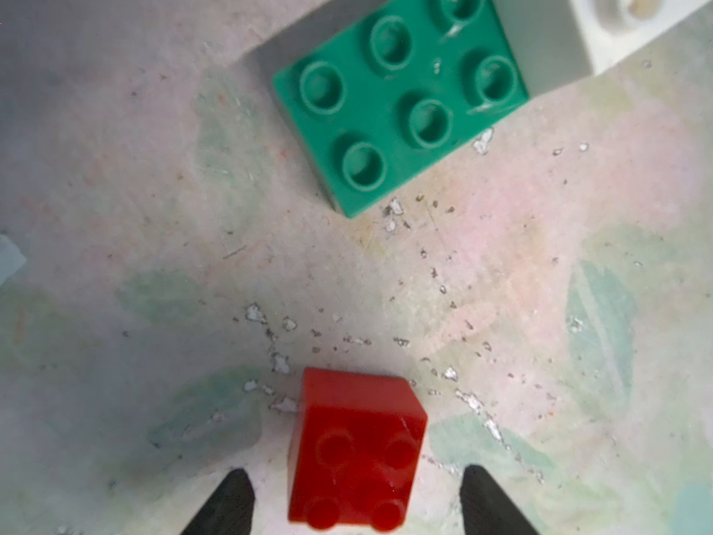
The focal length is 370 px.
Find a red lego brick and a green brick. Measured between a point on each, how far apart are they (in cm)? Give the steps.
Red lego brick: at (362, 415), depth ≈ 9.0 cm
Green brick: at (413, 79), depth ≈ 7.6 cm
Offset across the image ≈ 7.0 cm
Depth offset = 9.0 - 7.6 = 1.4 cm
Distance = √(offset across the image² + depth offset²) = √(7.0² + 1.4²) = 7.1 cm
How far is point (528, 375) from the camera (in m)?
0.12
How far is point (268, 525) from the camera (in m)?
0.11
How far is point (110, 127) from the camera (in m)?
0.09
